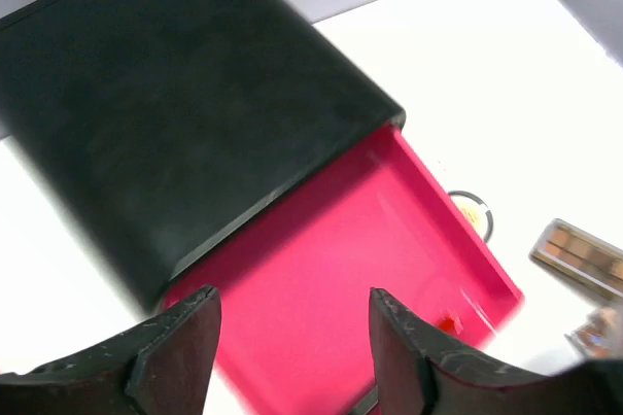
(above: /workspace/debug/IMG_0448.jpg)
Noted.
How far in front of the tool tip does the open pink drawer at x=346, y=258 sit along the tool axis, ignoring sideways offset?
about 80 millimetres
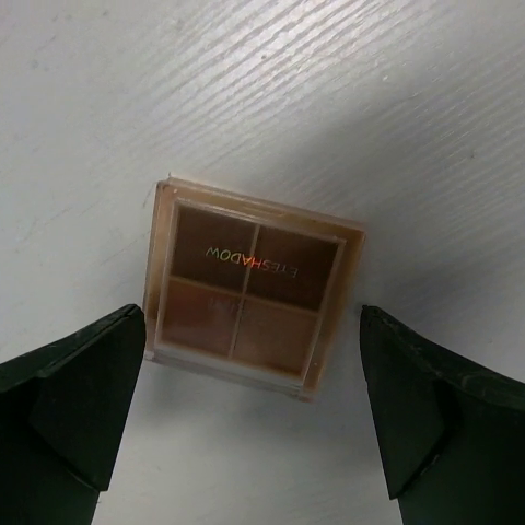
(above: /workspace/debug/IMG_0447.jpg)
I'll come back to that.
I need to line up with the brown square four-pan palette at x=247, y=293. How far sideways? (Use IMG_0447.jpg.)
1 millimetre left
